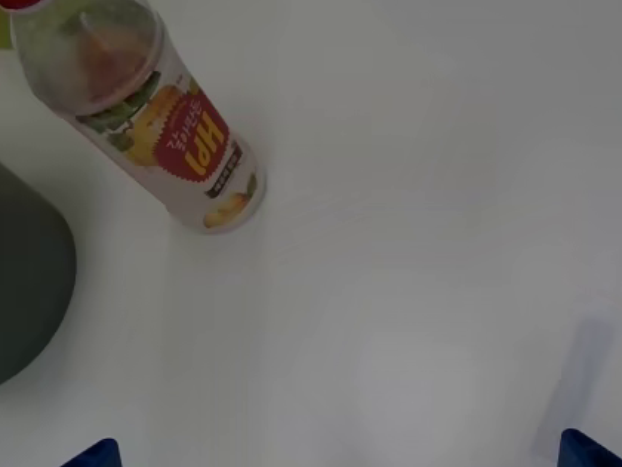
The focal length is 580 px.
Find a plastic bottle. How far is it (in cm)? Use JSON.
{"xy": [97, 55], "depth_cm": 24.4}
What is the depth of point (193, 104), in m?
0.30
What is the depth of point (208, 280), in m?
0.39
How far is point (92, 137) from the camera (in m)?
0.28
